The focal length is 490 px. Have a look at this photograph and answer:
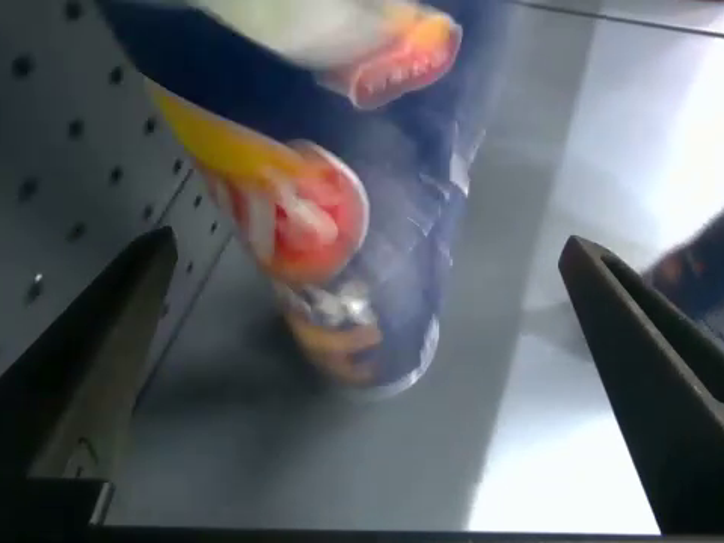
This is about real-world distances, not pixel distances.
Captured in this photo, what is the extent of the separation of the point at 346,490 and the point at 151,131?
0.537 feet

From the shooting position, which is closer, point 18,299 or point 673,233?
point 18,299

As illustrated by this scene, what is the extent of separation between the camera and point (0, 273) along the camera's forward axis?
14.0 cm

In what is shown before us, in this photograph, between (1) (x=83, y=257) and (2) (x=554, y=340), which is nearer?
(1) (x=83, y=257)

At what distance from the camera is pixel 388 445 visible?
0.702 feet

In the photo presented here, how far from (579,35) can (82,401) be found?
1.151ft

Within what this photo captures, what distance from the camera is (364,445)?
21.4 centimetres

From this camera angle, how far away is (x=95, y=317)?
3.57 inches

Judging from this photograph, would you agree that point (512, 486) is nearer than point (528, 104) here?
Yes

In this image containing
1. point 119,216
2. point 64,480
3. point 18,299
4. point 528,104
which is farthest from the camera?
point 528,104

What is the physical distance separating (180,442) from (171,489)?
20 millimetres

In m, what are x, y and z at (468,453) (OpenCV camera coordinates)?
(0.045, 0.077, 0.212)

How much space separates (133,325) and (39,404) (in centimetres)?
2.7

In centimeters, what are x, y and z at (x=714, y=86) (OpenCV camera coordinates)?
(20.2, -10.6, 29.9)

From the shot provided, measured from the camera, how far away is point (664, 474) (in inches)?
3.53

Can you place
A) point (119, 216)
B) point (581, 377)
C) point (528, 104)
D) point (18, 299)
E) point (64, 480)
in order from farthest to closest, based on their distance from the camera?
point (528, 104) > point (581, 377) > point (119, 216) > point (18, 299) > point (64, 480)

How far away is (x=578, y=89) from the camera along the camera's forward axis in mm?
302

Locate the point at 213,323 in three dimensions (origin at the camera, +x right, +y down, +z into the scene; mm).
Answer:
(-73, 26, 241)

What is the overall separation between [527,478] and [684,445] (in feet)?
0.446

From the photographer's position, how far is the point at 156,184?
0.193 m

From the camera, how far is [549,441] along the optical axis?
0.213m

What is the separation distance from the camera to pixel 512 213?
264mm

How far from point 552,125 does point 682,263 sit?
0.130 metres
